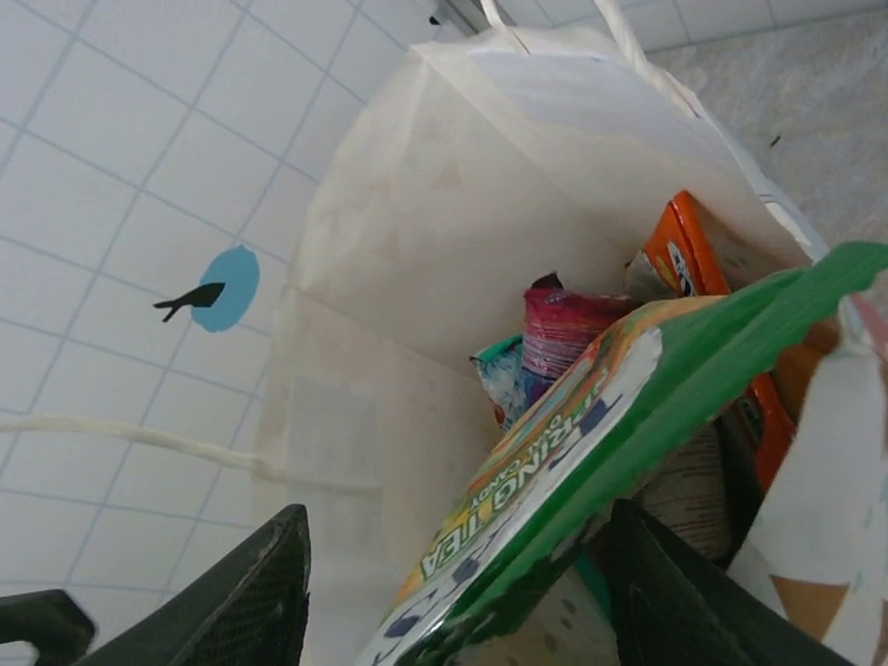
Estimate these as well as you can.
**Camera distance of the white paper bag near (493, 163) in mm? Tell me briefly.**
Close to 243mm.

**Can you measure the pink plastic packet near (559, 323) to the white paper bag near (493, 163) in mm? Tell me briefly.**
Just about 81mm.

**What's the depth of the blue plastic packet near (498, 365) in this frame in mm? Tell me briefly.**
246mm, roughly.

